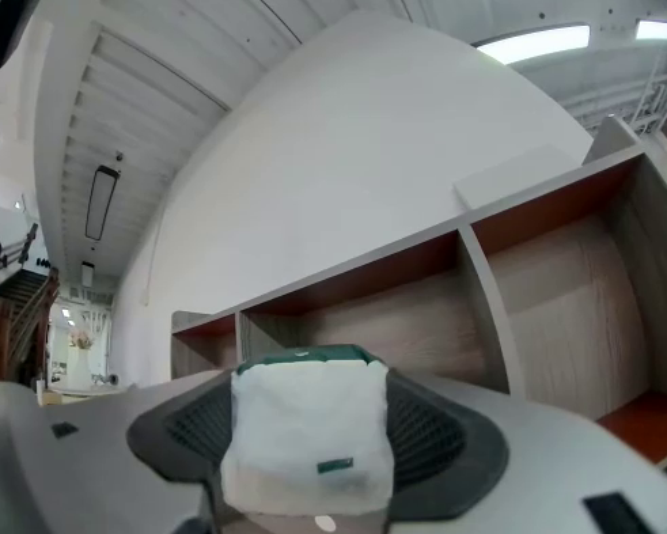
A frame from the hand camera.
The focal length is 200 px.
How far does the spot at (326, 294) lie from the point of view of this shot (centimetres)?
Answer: 29.0 centimeters
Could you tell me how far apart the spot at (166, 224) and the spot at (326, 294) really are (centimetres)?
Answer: 152.9 centimeters
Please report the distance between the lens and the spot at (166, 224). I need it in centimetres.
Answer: 118.8 centimeters
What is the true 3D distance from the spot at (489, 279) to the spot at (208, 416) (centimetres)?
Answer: 19.7 centimeters
